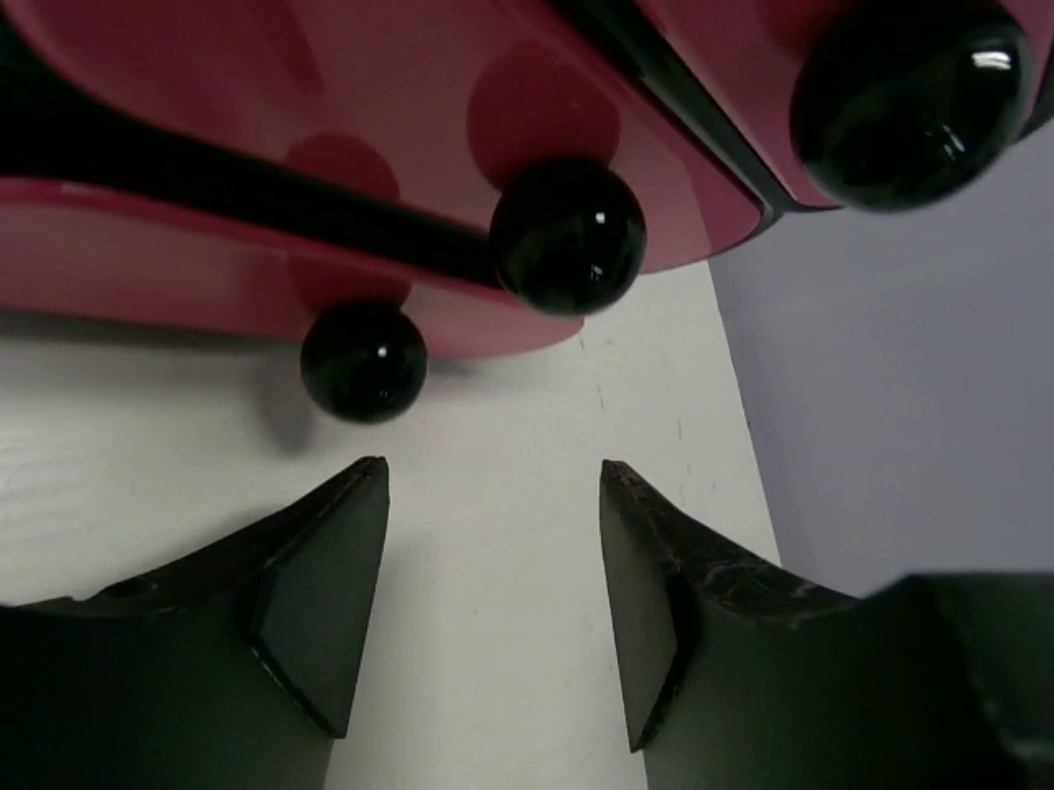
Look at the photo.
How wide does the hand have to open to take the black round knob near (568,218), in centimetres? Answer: 3.0 cm
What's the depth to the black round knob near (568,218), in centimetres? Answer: 11.6 cm
